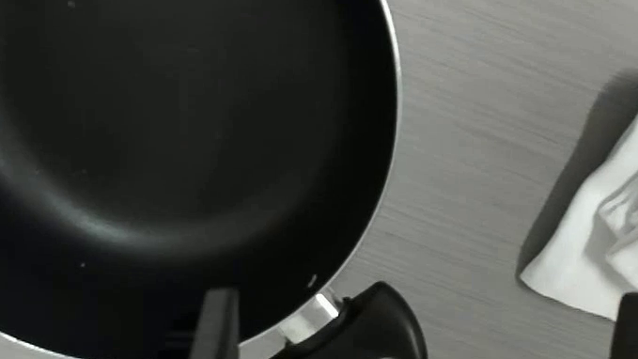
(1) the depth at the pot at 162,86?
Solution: 38.4cm
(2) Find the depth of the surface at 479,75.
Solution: 38.2cm
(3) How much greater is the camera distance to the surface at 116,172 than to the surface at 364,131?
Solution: 5.8cm
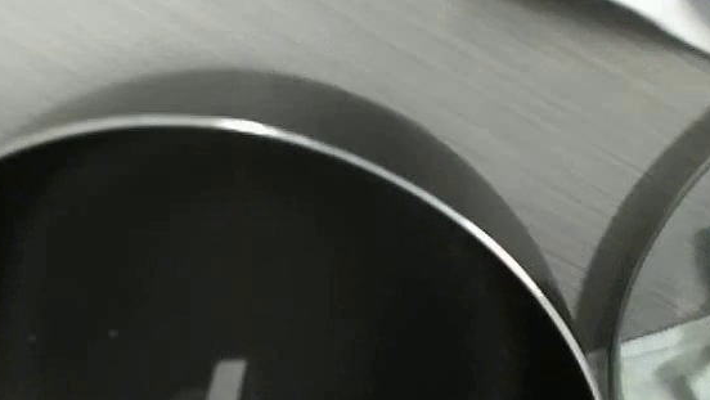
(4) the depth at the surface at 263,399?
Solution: 37.4cm
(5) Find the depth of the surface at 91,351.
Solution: 37.2cm
